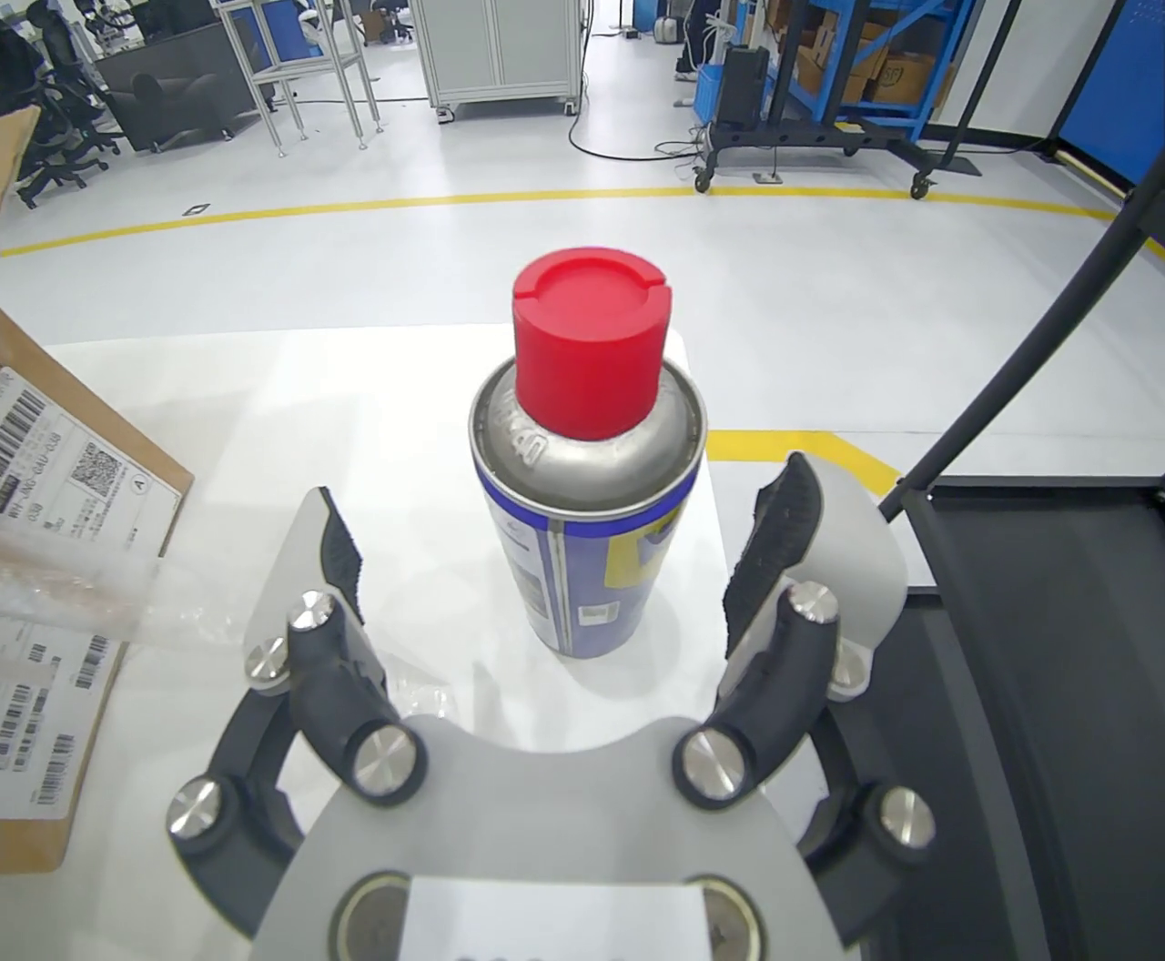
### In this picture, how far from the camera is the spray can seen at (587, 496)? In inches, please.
4.0 in.

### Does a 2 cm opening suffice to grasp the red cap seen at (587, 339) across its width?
No.

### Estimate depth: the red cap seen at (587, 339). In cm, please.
8.1 cm.

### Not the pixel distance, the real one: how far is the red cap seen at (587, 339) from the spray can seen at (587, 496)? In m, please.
0.037 m.

